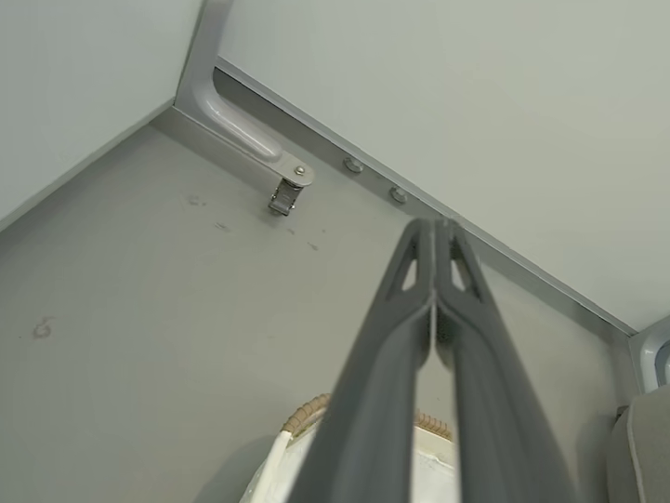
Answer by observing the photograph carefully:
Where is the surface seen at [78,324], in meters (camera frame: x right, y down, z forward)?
(-0.256, 0.073, 0.517)

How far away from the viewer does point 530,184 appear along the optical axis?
2.246ft

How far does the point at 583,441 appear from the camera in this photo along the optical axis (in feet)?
2.357

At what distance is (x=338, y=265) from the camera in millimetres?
702

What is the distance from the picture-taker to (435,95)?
2.085 ft

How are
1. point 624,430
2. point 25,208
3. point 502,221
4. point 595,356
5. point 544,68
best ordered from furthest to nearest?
1. point 595,356
2. point 502,221
3. point 624,430
4. point 544,68
5. point 25,208

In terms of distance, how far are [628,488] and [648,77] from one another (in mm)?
563

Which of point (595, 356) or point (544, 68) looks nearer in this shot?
point (544, 68)

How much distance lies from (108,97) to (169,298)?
22.9cm

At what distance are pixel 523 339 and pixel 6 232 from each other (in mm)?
753

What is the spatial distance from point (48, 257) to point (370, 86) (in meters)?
0.450

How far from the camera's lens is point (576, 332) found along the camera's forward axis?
34.45 inches

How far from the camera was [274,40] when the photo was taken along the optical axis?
26.02 inches

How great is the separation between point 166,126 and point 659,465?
32.57 inches

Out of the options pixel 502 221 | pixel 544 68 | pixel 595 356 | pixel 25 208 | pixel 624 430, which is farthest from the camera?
pixel 595 356

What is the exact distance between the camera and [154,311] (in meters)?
0.555

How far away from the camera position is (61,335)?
19.88 inches

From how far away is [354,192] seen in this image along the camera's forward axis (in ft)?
2.633

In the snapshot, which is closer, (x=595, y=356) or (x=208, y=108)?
(x=208, y=108)

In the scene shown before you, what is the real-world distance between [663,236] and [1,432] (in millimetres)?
875

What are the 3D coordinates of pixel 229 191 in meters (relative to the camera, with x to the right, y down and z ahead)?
(-0.148, -0.089, 0.688)

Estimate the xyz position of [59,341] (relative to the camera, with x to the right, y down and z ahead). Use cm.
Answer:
(-26.5, 8.6, 50.0)
